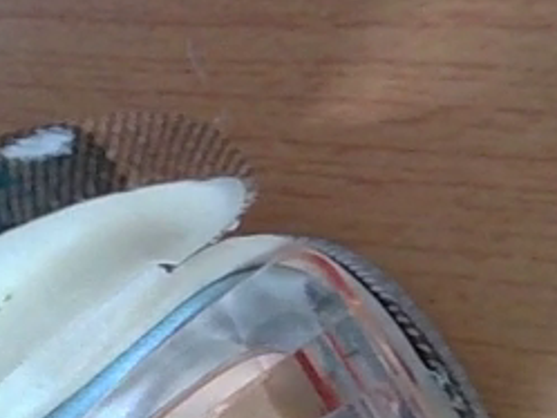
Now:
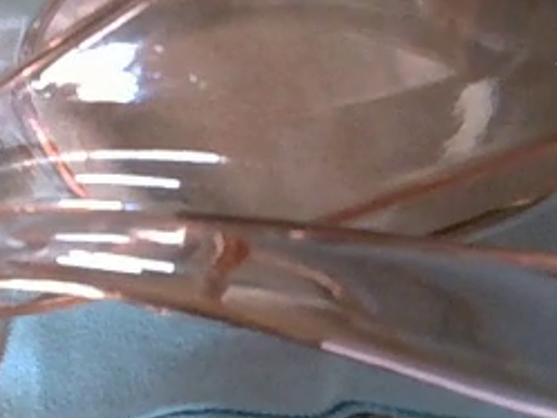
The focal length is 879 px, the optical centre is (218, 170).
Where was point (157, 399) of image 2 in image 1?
out of view
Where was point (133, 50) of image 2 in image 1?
out of view
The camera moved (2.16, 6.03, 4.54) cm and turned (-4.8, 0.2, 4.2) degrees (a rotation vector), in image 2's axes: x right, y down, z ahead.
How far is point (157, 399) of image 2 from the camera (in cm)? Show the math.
Same point in image 1: out of view, so can't triangulate
Estimated depth ≈ 9.3 cm
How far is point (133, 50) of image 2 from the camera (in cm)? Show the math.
Same point in image 1: out of view, so can't triangulate
Estimated depth ≈ 9.5 cm
